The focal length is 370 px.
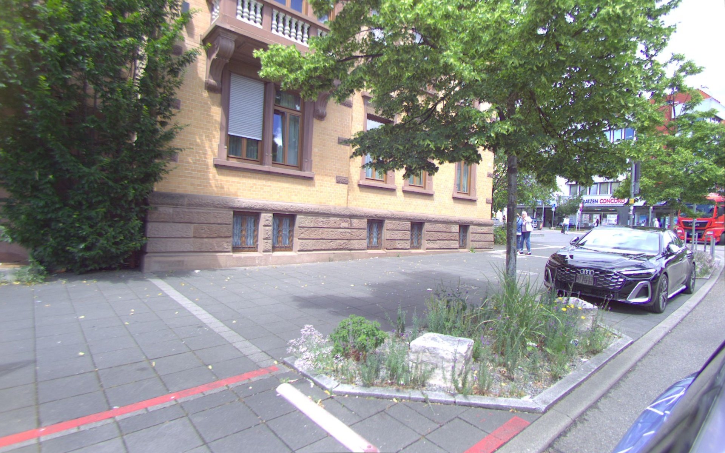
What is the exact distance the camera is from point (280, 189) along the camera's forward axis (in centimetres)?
956

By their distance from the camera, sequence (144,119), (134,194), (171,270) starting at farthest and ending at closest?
(171,270) > (134,194) > (144,119)

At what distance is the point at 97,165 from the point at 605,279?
9032mm

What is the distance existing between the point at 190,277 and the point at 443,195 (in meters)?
9.50

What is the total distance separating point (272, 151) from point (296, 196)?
1261 mm

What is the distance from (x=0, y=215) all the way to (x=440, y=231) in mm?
11713

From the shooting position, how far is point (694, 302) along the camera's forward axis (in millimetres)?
7241

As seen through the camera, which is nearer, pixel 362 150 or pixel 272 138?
pixel 362 150

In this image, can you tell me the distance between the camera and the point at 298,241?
32.1ft

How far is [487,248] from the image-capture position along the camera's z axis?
15584 millimetres

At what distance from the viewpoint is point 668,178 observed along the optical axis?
12541 mm

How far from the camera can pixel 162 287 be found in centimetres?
630

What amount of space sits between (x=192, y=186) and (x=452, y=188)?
941cm

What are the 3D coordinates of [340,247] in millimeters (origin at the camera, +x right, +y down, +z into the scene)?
(-485, 691, 10650)

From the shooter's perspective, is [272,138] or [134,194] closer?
[134,194]

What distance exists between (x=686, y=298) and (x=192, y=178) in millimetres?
10613

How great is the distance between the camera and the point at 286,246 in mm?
9751

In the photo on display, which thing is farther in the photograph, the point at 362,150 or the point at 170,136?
the point at 170,136

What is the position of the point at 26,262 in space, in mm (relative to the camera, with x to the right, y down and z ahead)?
(-6169, 726, 6981)

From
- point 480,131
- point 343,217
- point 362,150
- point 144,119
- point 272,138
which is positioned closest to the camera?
point 480,131

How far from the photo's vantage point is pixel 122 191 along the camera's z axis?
6.70m

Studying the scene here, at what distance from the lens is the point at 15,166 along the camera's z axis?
6.03 metres

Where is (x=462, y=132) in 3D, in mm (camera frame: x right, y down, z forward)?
(1141, -945, 4088)
